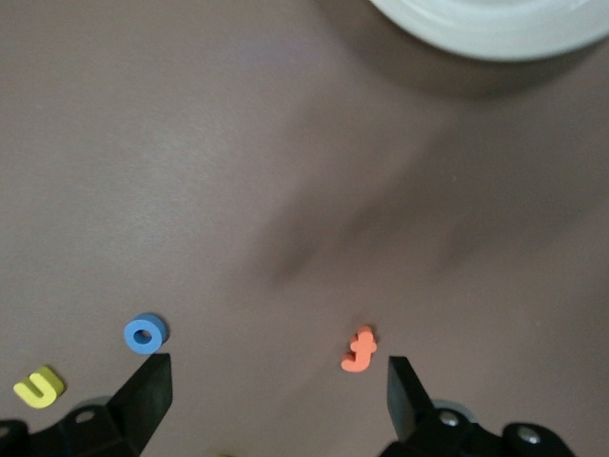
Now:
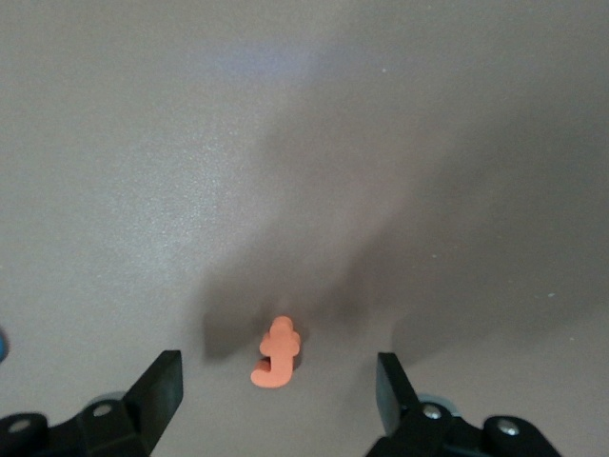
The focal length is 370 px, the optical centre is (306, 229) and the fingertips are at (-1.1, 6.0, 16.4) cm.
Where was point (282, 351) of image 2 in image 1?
[365, 349]
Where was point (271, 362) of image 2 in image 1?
[356, 355]
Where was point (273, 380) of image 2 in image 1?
[357, 367]
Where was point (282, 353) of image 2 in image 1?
[365, 350]
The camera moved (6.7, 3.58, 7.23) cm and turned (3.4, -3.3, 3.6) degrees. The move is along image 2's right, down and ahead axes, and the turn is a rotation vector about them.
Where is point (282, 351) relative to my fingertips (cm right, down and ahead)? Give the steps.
Match in image 1: (365, 349)
Lens distortion: small
Without the rotation = (365, 349) rotated by (-3.4, 3.3, -3.6) degrees = (397, 371)
Shift in x = 397 - 282 = 115 px
Pixels from centre = 397 - 306 = 91 px
Depth = (focal length × move right - pixels from centre × move ahead) / shift = (370 × 6.7 - 91 × 7.23) / 115 = (2479 - 657.93) / 115 = 1821.07 / 115 = 15.8 cm
Right of the camera = (x - centre x) × depth / focal length = (282 - 306) × 15.8 / 370 = -1.0 cm
Down from the camera = (y - centre y) × depth / focal length = (351 - 229) × 15.8 / 370 = 5.2 cm
From the fingertips = (right, down, depth) - fingertips = (-1.0, 5.2, 15.8) - (-1.1, 6.0, 16.4) = (0.1, -0.8, -0.6) cm
If I closed now, would that point be between the fingertips? yes
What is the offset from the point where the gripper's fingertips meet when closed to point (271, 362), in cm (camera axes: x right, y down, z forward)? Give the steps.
Match in image 1: (356, 355)
Lens distortion: small
Without the rotation = (356, 355) rotated by (-3.4, 3.3, -3.6) degrees = (388, 377)
Shift in x = 388 - 271 = 117 px
Pixels from centre = 388 - 306 = 82 px
Depth = (focal length × move right - pixels from centre × move ahead) / shift = (370 × 6.7 - 82 × 7.23) / 117 = (2479 - 592.86) / 117 = 1886.14 / 117 = 16.1 cm
Right of the camera = (x - centre x) × depth / focal length = (271 - 306) × 16.1 / 370 = -1.5 cm
Down from the camera = (y - centre y) × depth / focal length = (362 - 229) × 16.1 / 370 = 5.8 cm
From the fingertips = (right, down, depth) - fingertips = (-1.5, 5.8, 16.1) - (-1.1, 6.0, 16.4) = (-0.4, -0.2, -0.3) cm
If I closed now, would that point be between the fingertips? yes
